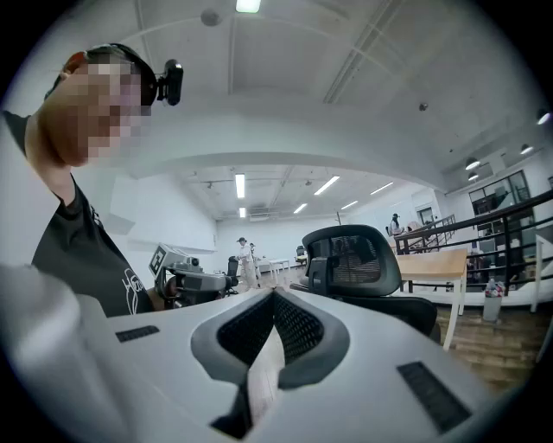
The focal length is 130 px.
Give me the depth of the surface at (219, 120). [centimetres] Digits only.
122.8
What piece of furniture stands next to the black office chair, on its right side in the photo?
A table with a light wood-coloured top stands next to the chair.
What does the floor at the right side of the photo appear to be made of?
The floor appears to be made of wood or a wood-look material.
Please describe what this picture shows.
The picture is a fisheye view past a gripper's dark, textured jaws into a large white room, with a person in a dark shirt wearing a head-mounted device on the left, a black mesh-backed office chair near the centre, and tables and dark railings on the right.
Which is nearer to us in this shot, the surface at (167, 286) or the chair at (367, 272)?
surface at (167, 286)
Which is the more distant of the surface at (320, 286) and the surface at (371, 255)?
surface at (320, 286)
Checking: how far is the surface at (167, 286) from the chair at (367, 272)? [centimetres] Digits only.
45.2
